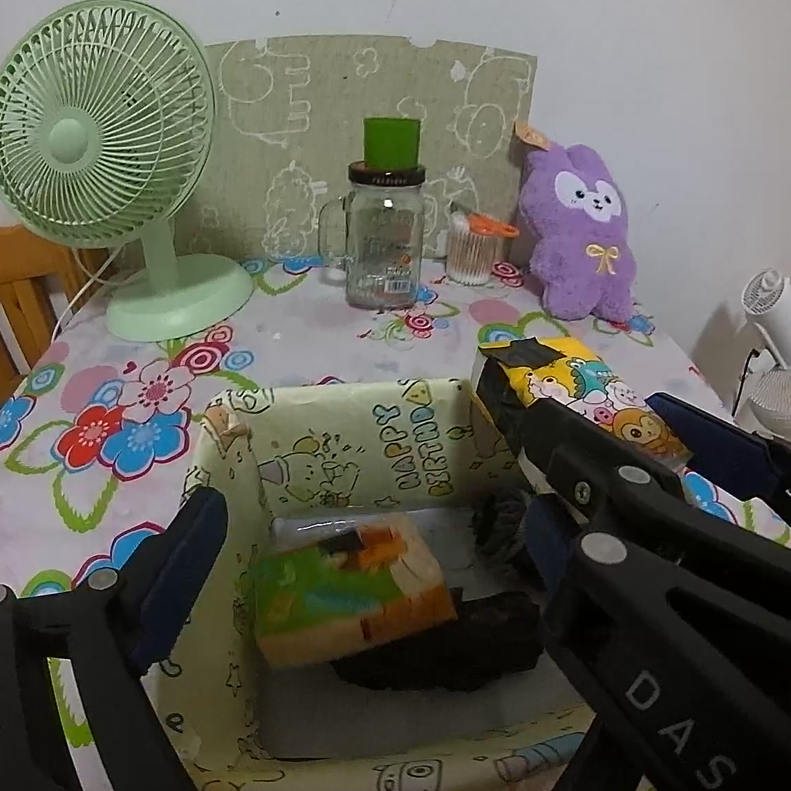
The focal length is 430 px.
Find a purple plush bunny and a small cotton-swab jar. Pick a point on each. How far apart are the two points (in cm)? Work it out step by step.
Purple plush bunny: pixel (570, 201), depth ≈ 39.7 cm
Small cotton-swab jar: pixel (474, 238), depth ≈ 43.4 cm
Offset across the image ≈ 11.1 cm
Depth offset = 43.4 - 39.7 = 3.7 cm
Straight-line distance = sqrt(offset across the image^2 + depth offset^2) = sqrt(11.1^2 + 3.7^2) = 11.7 cm
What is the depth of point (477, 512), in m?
0.202
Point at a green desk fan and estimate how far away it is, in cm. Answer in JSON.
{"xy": [101, 104], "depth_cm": 20.3}
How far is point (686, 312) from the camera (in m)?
0.598
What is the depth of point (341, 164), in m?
0.458
